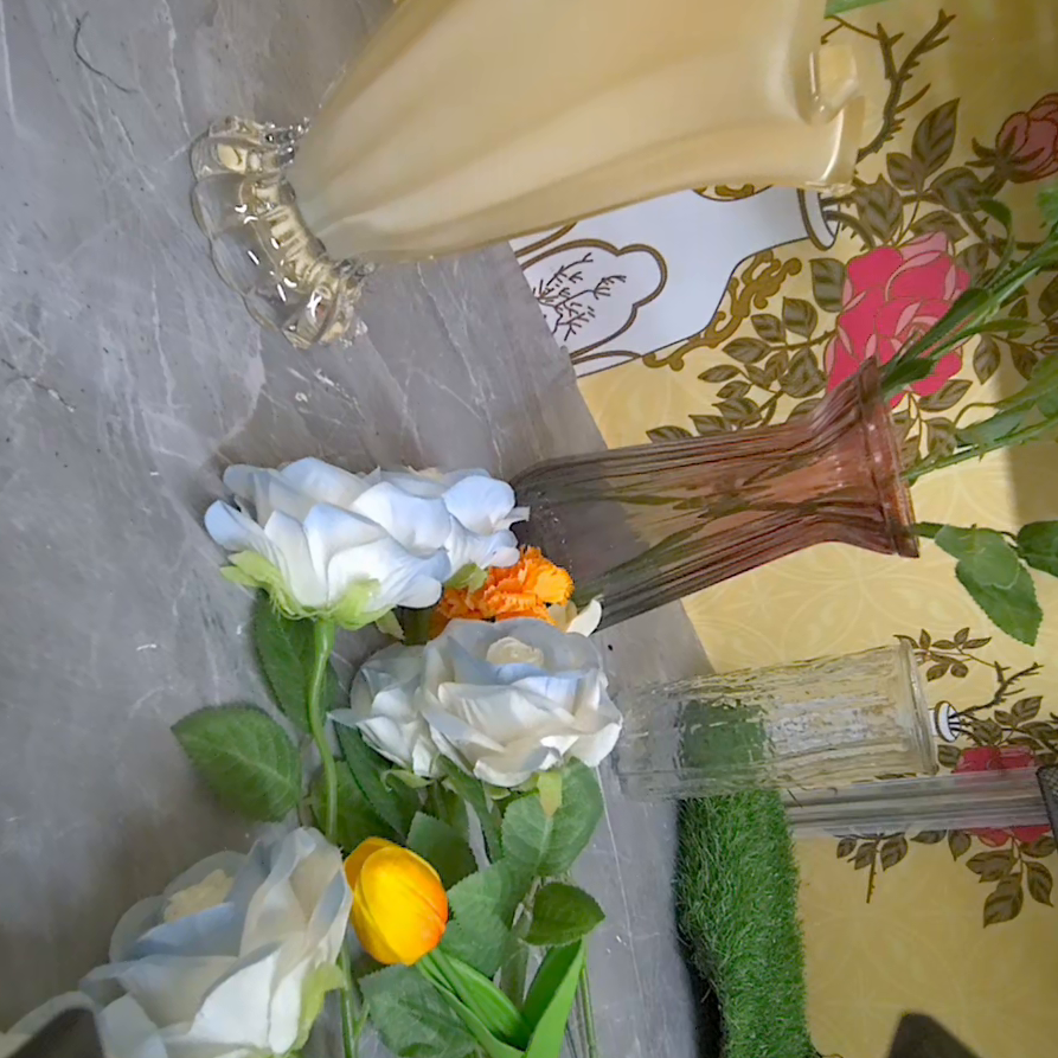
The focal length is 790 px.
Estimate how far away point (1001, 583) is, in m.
0.36
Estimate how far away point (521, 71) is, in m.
0.25
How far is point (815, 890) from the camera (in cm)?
94.7
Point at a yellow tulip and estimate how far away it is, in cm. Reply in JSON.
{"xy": [399, 911], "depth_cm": 27.5}
